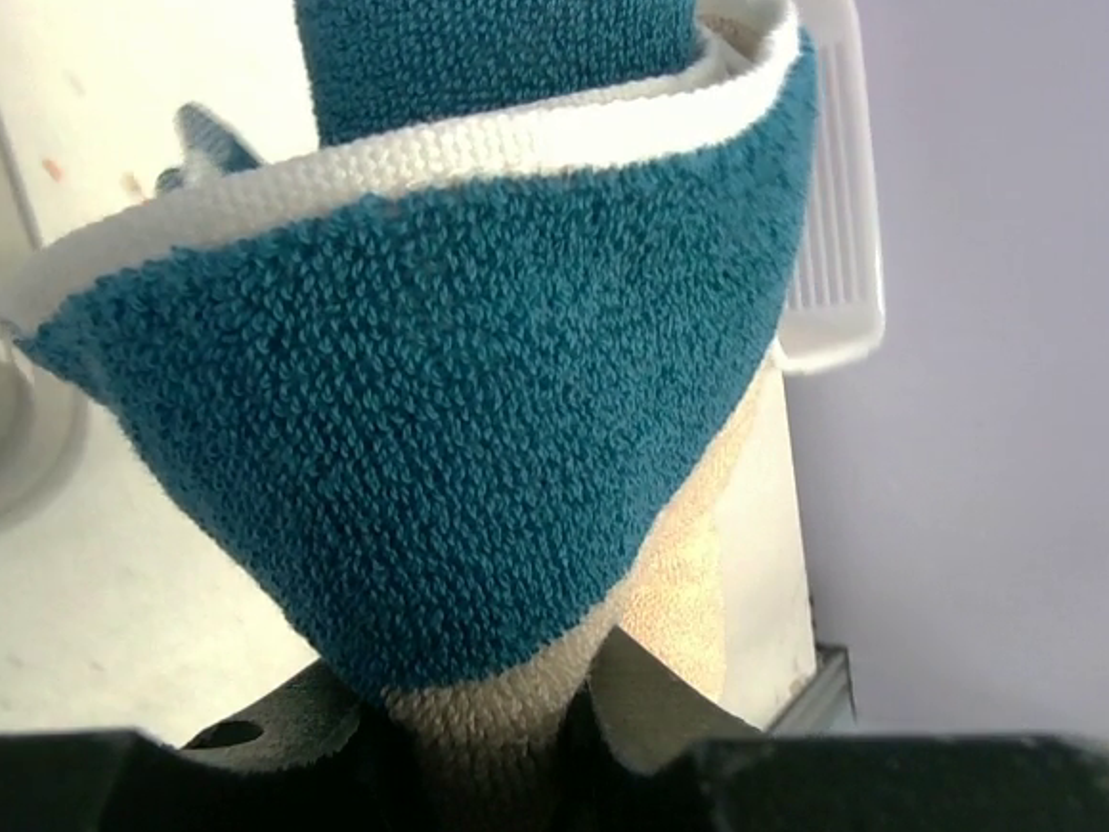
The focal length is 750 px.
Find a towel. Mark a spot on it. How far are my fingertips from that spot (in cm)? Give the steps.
Where the fingertips would meet: at (502, 565), depth ~ 14.8 cm
Towel: at (427, 358), depth ~ 6.2 cm
Ahead = object depth - fingertip depth = 6.2 - 14.8 = -8.6 cm
Right of the fingertips ~ -0.1 cm
Down from the fingertips ~ -3.1 cm
Total distance = sqrt(ahead**2 + right**2 + down**2) = sqrt((-8.6)**2 + (-0.1)**2 + (-3.1)**2) = 9.1 cm
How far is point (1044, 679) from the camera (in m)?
0.766
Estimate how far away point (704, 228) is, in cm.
7.2
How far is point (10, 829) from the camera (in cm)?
3.1
